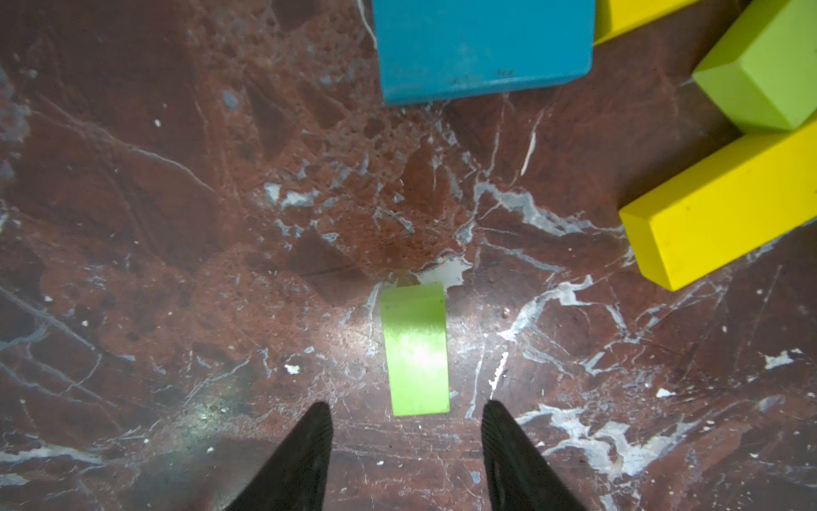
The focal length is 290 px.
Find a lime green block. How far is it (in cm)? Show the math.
Location: (412, 307)
Endpoints: (411, 286), (419, 414)
Apparent size = sqrt((419 - 411)^2 + (414 - 286)^2) = 128 px
True size ≈ 5.1 cm
Depth = focal length * true size / apparent size = 290 * 5.1 / 128 = 11.6 cm
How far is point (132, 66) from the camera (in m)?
0.093
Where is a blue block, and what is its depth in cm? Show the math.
Location: (455, 48)
Endpoints: (378, 52), (592, 52)
Apparent size = 592 - 378 = 214 px
True size ≈ 6.0 cm
Depth = focal length * true size / apparent size = 290 * 6.0 / 214 = 8.1 cm
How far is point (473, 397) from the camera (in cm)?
13.4
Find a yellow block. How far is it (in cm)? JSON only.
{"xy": [744, 196], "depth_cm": 9.2}
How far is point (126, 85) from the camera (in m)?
0.095
